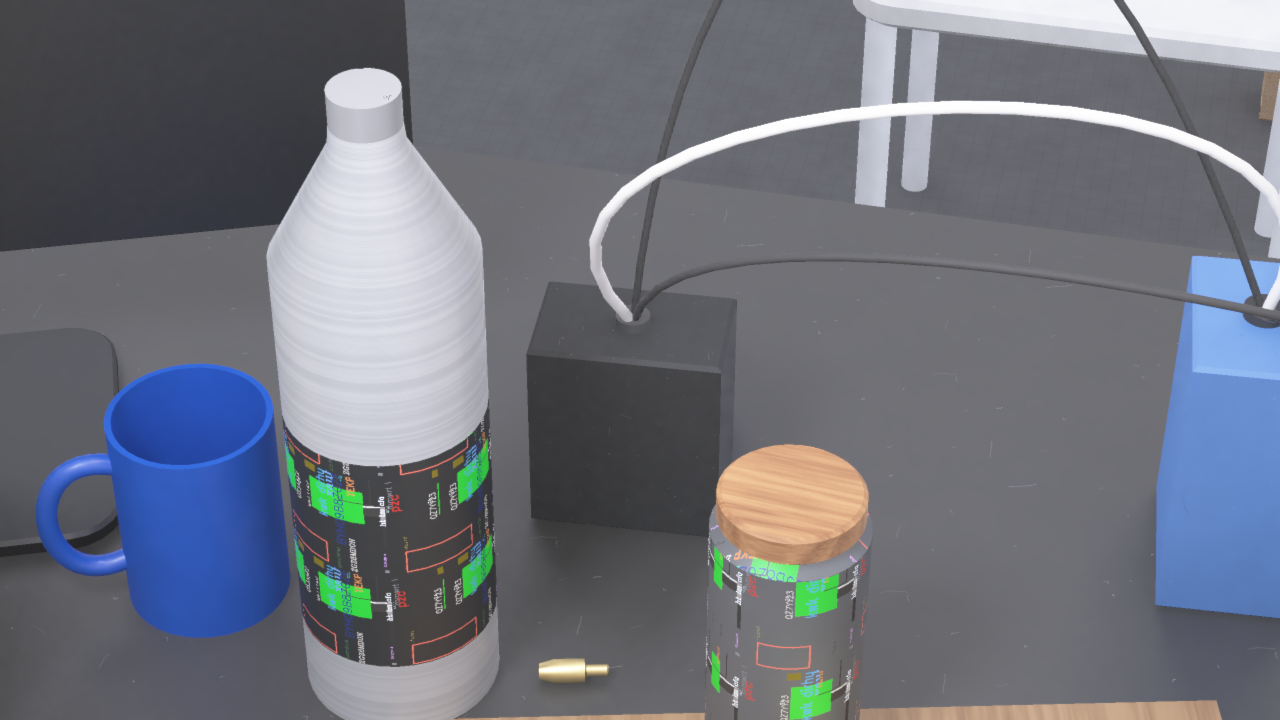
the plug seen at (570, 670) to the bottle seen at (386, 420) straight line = 0.2 metres
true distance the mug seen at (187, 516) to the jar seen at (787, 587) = 0.3 metres
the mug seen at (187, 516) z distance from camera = 1.2 metres
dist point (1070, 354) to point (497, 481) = 0.3 metres
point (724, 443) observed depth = 1.3 metres
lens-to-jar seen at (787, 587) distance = 1.1 metres
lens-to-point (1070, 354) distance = 1.4 metres
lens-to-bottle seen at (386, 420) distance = 1.1 metres
